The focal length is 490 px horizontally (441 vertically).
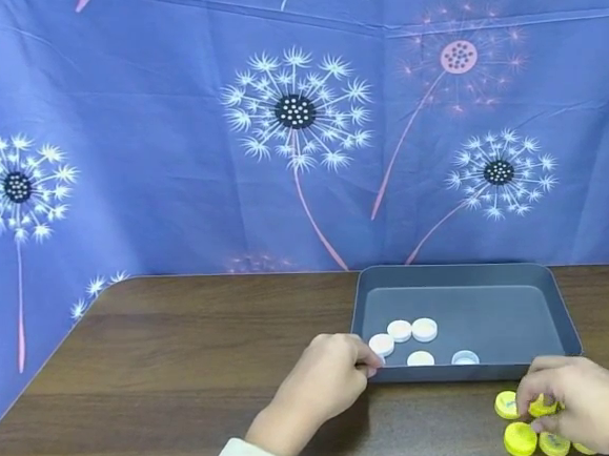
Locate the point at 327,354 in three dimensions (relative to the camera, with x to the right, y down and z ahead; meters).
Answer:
(0.025, 0.133, 0.484)

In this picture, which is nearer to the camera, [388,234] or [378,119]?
[378,119]

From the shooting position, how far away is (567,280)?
675 millimetres

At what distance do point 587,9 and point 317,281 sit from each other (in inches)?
20.96

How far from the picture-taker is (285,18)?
0.539 metres

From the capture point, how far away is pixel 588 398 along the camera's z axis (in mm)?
371

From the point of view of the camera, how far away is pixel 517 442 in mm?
475

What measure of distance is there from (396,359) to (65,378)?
1.297 ft

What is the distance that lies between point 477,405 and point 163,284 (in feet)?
1.634

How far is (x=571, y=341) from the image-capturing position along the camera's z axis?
577mm

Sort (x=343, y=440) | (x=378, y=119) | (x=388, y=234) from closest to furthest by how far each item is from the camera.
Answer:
(x=343, y=440), (x=378, y=119), (x=388, y=234)

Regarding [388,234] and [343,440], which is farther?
[388,234]

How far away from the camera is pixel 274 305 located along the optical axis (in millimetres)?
726

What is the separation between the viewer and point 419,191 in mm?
654

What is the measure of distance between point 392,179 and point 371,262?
6.43 inches

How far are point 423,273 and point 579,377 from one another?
1.104ft

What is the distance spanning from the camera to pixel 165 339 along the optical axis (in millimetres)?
710

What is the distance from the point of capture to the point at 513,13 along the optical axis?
486mm

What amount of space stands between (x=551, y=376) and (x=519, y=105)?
0.347 m

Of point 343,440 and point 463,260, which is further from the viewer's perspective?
point 463,260

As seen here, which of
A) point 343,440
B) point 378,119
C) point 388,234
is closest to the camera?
point 343,440

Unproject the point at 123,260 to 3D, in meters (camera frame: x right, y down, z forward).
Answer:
(-0.261, 0.051, 0.821)

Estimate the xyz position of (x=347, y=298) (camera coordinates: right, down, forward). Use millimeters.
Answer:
(64, 111, 711)
